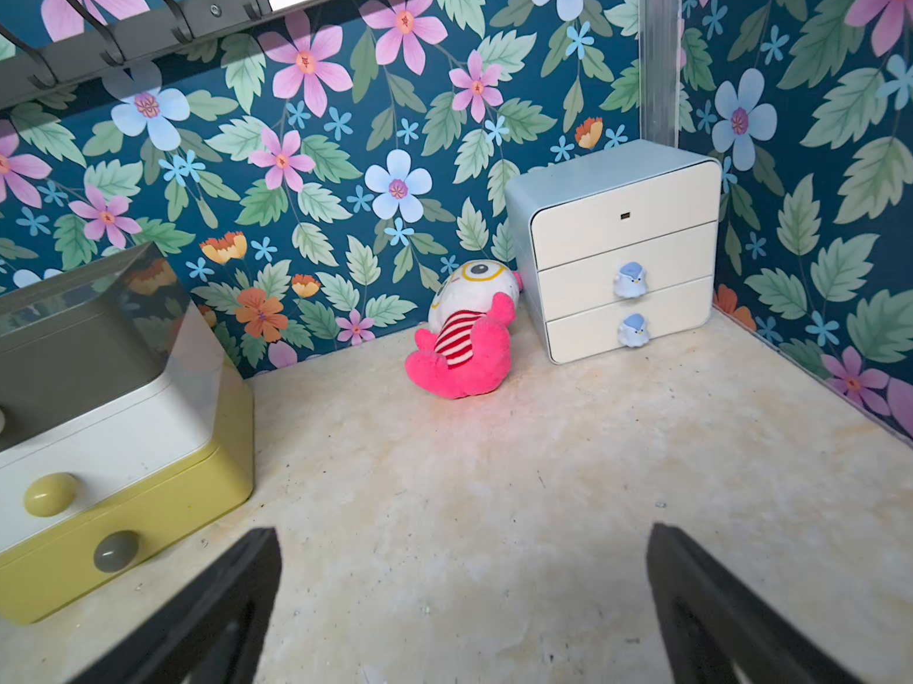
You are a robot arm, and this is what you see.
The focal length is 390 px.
> To get my fingers lined up with the knob at pixel (48,498), which way and how far do I move sideways, in cm? Tell me briefly.
From here, 29.7 cm to the left.
> Does the TCP fall short of the knob at pixel (48,498) after 6 cm along its heading? Yes or no?
yes
